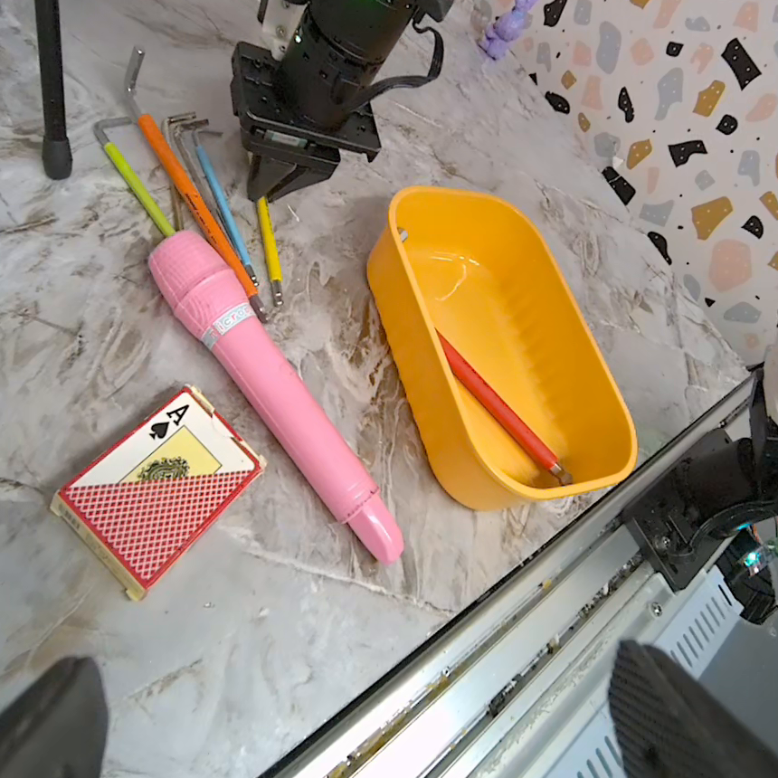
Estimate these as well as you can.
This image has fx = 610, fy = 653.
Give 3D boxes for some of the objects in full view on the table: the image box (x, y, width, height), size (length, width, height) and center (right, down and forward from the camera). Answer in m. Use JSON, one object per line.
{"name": "pink microphone", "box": [149, 231, 254, 332], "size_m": [0.222, 0.030, 0.043], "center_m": [-0.070, 0.005, 0.373]}

